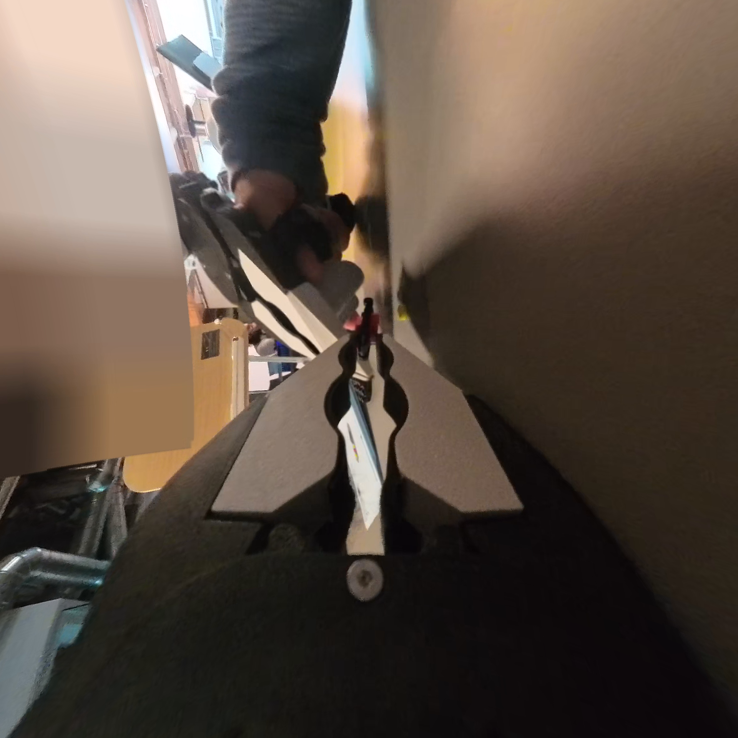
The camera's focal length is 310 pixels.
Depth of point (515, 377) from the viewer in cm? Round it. about 8 cm
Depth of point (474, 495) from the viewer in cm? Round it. about 7 cm
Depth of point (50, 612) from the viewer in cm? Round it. about 204 cm
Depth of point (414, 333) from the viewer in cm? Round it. about 15 cm
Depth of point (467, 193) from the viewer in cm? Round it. about 10 cm
